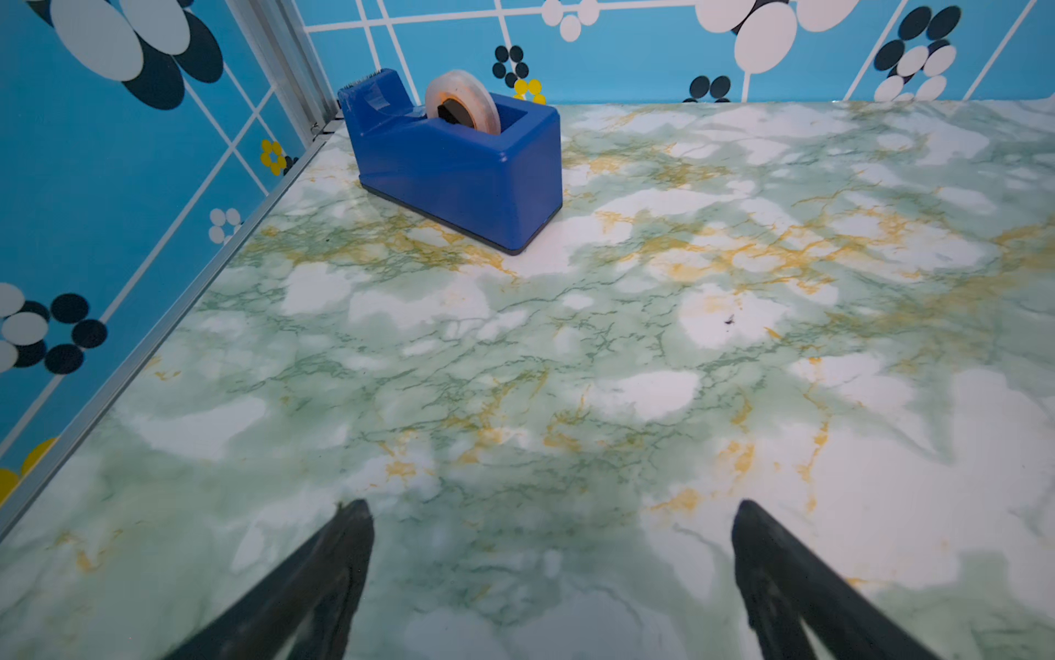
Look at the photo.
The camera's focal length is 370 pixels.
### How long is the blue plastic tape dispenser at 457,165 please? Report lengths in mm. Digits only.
176

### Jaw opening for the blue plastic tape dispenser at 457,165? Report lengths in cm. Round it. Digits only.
10

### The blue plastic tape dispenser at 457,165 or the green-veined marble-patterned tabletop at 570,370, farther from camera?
blue plastic tape dispenser

